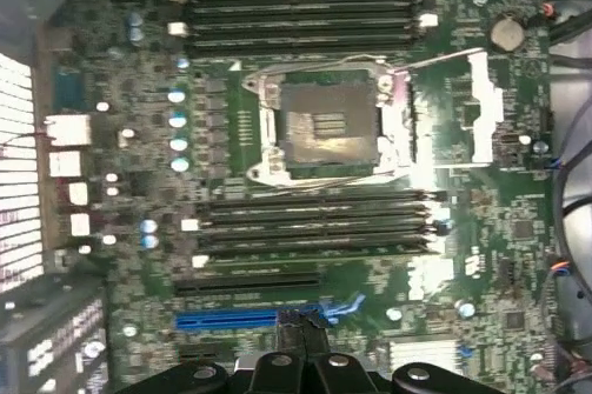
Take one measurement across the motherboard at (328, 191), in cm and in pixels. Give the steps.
Actual size ≈ 28.6 cm
Edges: (87, 195), (549, 188)
Size in pixels = √((549 − 87)² + (195 − 188)²) = 462 px
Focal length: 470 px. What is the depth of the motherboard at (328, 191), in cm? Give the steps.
Depth = focal length × actual size / size in pixels = 470 × 28.6 / 462 = 29.1 cm
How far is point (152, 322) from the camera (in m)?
0.285
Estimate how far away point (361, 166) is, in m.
0.286
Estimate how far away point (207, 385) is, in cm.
9.6
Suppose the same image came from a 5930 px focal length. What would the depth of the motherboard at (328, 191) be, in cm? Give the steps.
Depth = focal length × actual size / size in pixels = 5930 × 28.6 / 462 = 367.1 cm
